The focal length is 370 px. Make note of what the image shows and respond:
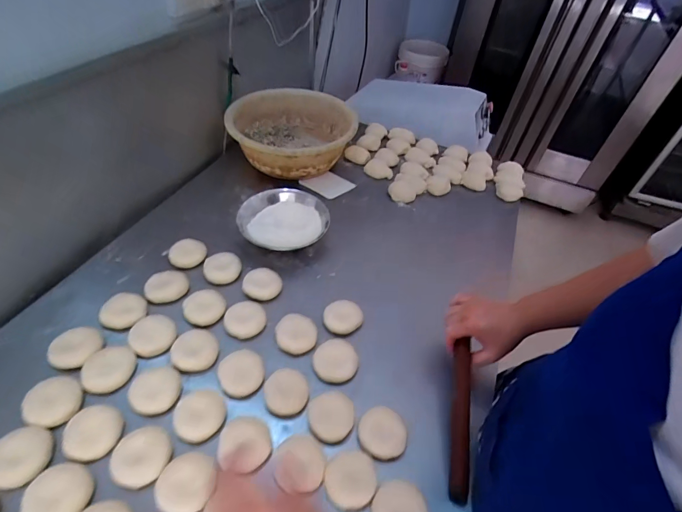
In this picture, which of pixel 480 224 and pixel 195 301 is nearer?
pixel 195 301

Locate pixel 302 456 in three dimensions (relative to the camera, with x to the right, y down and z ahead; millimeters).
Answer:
(-54, 281, 518)

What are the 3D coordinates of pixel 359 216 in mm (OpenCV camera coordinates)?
(45, -97, 912)

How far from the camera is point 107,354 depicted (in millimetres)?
575

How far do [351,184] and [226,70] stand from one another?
1.425ft

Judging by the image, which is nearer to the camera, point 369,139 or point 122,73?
point 122,73

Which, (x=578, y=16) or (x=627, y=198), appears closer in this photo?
(x=578, y=16)

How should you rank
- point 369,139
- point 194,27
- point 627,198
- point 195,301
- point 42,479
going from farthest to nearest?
1. point 627,198
2. point 369,139
3. point 194,27
4. point 195,301
5. point 42,479

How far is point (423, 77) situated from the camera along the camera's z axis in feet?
7.566

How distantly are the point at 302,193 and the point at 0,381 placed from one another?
617 millimetres

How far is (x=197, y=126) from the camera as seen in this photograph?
3.359 ft

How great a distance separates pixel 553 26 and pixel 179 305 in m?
1.887

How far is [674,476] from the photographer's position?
0.186m

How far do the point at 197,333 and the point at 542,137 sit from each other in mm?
2048

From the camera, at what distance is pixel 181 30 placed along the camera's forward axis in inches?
33.06

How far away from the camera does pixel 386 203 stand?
935mm

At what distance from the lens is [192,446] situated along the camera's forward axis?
0.516 metres

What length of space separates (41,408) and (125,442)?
5.45 inches

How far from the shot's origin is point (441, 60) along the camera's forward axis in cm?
225.1

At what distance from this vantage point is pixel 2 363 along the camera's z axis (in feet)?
1.884

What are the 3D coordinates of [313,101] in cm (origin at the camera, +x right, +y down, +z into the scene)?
(-7.6, -43.5, 104.5)

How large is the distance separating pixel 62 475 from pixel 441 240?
33.60 inches

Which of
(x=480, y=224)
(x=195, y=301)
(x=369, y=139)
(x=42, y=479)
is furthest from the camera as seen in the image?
(x=369, y=139)
